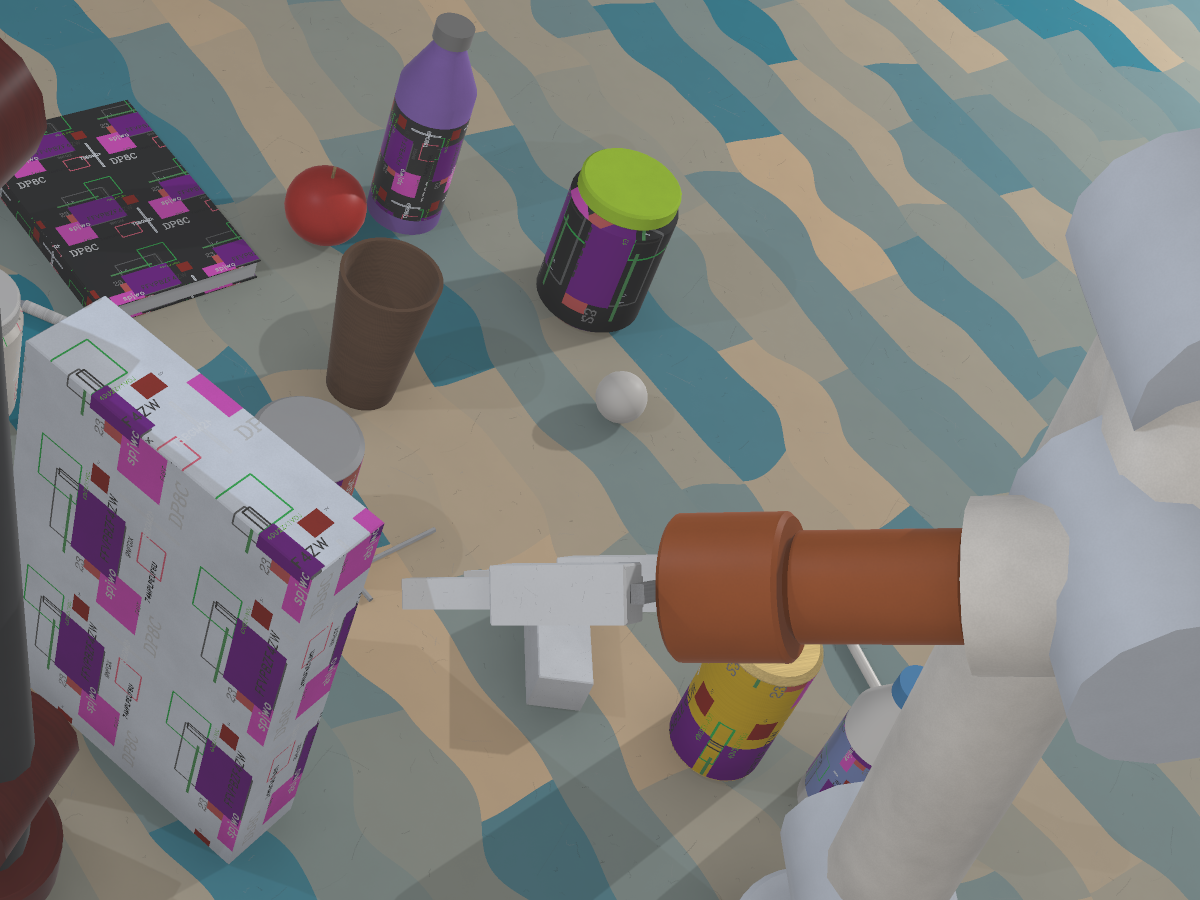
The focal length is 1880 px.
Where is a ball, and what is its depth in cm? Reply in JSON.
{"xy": [621, 397], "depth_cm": 141.0}
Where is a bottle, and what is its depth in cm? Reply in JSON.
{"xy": [425, 131], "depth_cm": 143.2}
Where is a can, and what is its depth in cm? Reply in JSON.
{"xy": [738, 712], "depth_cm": 118.8}
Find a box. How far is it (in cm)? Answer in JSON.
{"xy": [179, 574], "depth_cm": 97.6}
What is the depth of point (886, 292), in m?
1.639
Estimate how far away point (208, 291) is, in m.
1.404
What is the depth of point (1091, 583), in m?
0.692
